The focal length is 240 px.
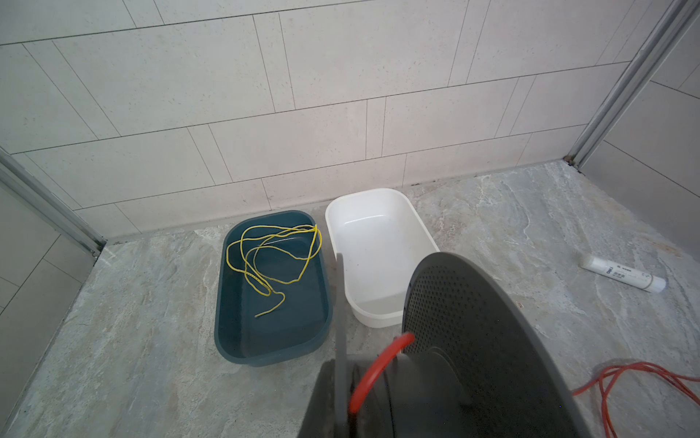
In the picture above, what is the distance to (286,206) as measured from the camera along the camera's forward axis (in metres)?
0.599

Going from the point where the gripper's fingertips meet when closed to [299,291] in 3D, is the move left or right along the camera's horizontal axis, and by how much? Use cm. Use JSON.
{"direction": "left", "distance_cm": 6.7}

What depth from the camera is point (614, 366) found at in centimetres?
33.5

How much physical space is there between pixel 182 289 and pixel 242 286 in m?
0.120

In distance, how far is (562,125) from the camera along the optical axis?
0.577m

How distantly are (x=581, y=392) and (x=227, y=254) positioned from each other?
0.533 meters

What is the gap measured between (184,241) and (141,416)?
11.75 inches

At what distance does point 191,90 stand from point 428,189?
0.504 meters

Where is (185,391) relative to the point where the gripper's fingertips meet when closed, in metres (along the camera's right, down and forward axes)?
(-0.216, 0.159, 0.253)

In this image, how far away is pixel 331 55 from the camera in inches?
15.85

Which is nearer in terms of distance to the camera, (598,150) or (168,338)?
(168,338)

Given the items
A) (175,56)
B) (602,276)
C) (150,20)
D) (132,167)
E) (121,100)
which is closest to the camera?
(150,20)

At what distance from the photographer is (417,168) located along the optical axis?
1.947 ft

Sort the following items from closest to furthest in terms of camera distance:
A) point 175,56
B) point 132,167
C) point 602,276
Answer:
point 175,56 → point 602,276 → point 132,167

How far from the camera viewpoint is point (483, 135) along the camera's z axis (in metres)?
0.563

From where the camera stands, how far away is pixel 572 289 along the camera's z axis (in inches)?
15.97

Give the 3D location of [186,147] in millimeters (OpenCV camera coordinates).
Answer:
(-287, -151, 463)

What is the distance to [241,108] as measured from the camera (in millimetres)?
433

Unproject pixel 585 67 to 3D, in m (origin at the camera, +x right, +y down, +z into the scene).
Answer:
(0.496, -0.310, 0.491)

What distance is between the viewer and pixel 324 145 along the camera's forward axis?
510 mm

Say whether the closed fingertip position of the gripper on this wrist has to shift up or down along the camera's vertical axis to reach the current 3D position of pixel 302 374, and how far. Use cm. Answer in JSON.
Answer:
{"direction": "down", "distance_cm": 13.8}

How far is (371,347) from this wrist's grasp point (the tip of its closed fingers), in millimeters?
300

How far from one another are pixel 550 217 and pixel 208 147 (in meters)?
0.700

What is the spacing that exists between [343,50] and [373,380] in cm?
45.8

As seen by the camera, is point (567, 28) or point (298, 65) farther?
point (567, 28)

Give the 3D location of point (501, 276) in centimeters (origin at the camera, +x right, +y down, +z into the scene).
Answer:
(28.7, 7.1, 42.9)

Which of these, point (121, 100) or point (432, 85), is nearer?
point (121, 100)
